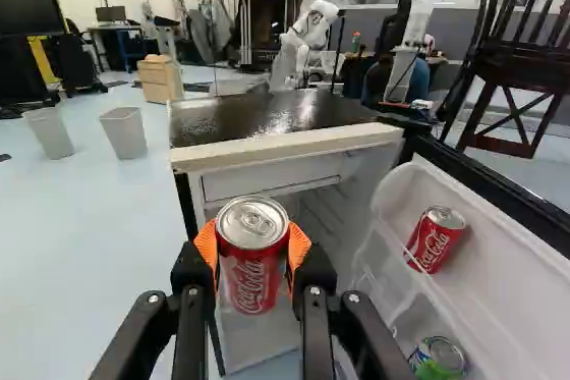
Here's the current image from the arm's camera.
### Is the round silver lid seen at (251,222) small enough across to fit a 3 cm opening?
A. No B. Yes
A

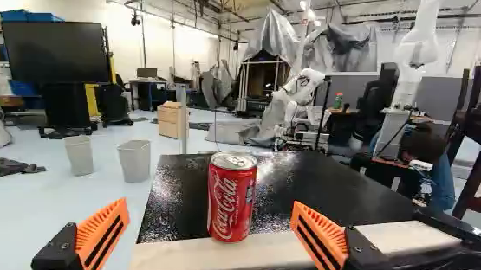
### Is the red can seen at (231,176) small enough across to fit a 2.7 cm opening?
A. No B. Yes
A

